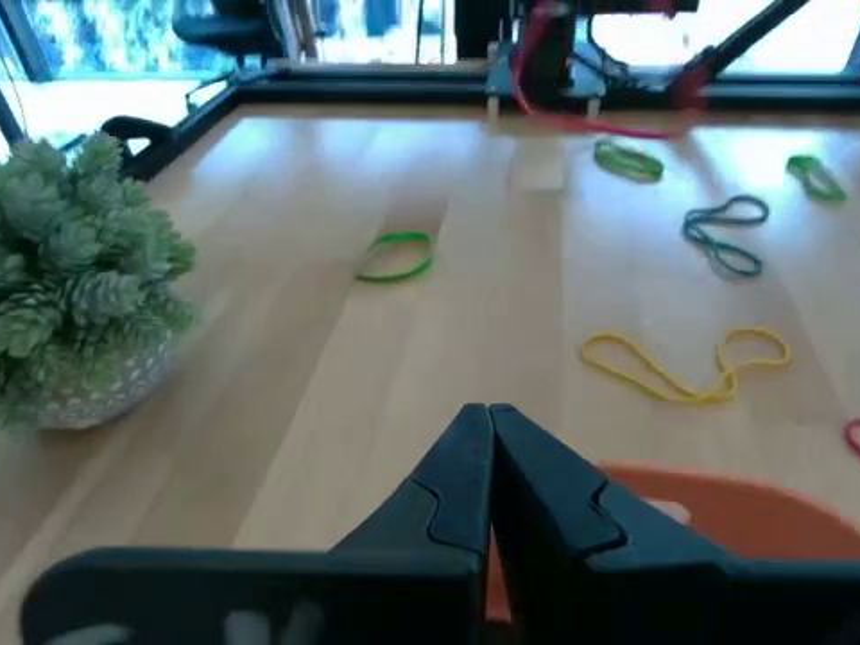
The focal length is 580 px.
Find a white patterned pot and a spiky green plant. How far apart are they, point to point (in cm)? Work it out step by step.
White patterned pot: at (81, 409), depth ≈ 28.4 cm
Spiky green plant: at (9, 269), depth ≈ 23.1 cm
Difference across the image ≈ 6.3 cm
Depth difference = 28.4 - 23.1 = 5.3 cm
Total distance = sqrt(difference across the image^2 + depth difference^2) = sqrt(6.3^2 + 5.3^2) = 8.2 cm
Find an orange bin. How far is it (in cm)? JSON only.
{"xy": [765, 522], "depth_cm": 17.3}
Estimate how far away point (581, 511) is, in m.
0.07
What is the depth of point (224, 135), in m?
0.62
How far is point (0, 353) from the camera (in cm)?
23.8
